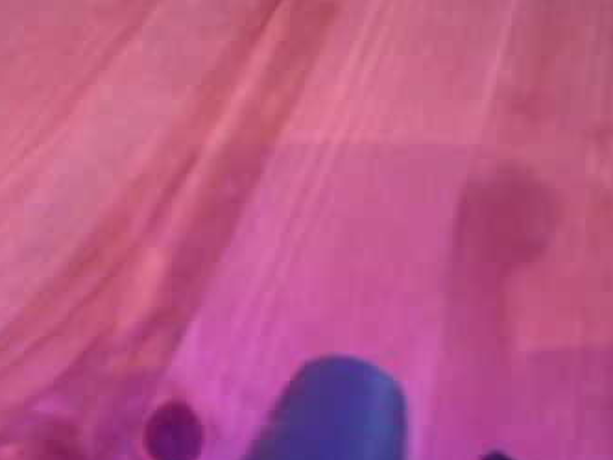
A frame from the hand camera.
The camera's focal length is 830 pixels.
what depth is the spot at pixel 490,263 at 0.191 metres
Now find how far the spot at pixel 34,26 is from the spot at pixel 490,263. 0.137 metres
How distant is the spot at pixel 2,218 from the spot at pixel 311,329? 0.073 metres
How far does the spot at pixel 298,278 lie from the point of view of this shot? 0.182 metres
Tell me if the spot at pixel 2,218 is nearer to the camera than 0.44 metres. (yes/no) yes
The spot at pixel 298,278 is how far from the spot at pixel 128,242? 0.038 metres
